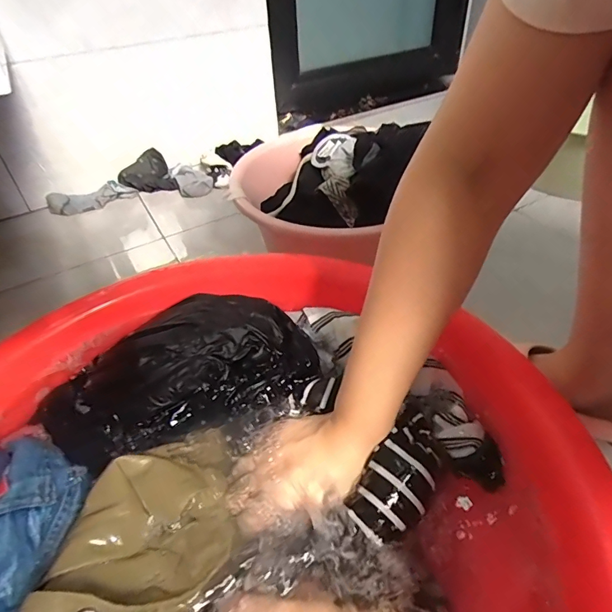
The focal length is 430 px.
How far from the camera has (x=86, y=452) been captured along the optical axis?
0.339m

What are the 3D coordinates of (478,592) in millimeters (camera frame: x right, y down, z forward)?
(117, 193, 288)

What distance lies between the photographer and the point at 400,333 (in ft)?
0.990

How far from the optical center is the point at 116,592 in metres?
0.262

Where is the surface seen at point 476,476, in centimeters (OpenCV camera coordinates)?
(13.3, 13.3, 33.2)

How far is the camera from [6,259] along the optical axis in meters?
0.703

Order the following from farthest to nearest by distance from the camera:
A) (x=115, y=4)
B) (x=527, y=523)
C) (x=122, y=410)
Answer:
(x=115, y=4)
(x=122, y=410)
(x=527, y=523)

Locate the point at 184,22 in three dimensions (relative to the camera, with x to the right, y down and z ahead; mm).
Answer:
(-225, -526, 794)

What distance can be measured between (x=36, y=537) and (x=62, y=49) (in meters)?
0.729

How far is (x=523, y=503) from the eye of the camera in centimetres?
31.0

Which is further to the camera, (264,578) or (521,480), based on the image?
(521,480)

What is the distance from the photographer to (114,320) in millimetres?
435

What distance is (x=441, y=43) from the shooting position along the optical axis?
126.4 centimetres

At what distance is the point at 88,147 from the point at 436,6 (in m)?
1.013

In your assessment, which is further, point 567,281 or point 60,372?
point 567,281

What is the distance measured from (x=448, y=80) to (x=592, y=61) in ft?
4.271

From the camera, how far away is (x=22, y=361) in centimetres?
38.4

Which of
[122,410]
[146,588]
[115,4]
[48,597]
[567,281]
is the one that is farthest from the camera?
[567,281]

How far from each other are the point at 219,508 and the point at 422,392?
191mm

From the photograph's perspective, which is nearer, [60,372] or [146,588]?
[146,588]

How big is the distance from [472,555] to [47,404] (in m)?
0.365

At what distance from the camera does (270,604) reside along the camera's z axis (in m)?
0.275

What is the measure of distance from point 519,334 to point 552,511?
2.412 feet
